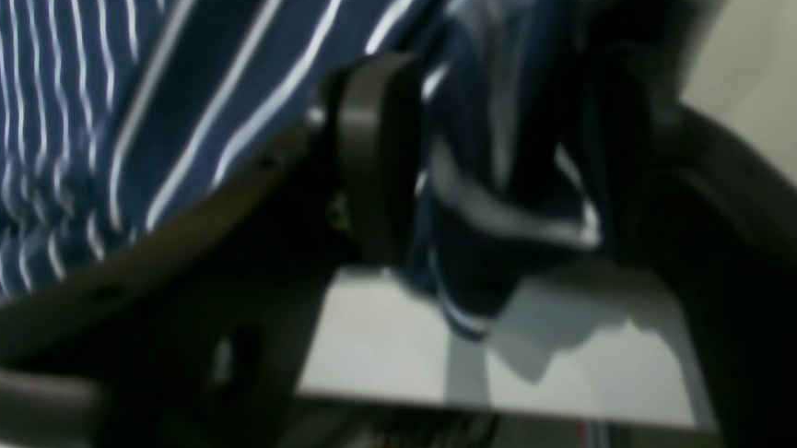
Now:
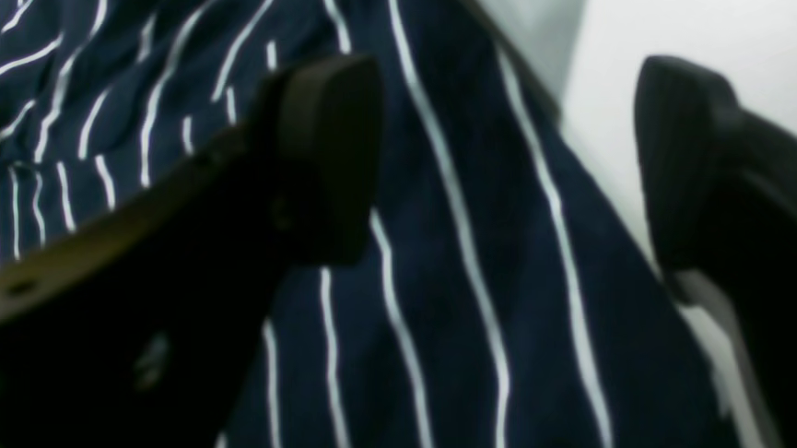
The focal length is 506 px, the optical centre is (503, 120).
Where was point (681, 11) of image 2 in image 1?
out of view
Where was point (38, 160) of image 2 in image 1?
out of view
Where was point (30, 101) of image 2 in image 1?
out of view
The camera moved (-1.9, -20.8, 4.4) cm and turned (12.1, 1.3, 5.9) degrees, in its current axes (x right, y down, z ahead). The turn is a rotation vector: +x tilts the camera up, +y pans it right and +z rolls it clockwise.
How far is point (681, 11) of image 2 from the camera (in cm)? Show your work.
Match in image 1: out of view, so can't triangulate
Estimated depth ≈ 11.3 cm
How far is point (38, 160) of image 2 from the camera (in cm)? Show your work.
Match in image 1: out of view, so can't triangulate
Estimated depth ≈ 20.4 cm
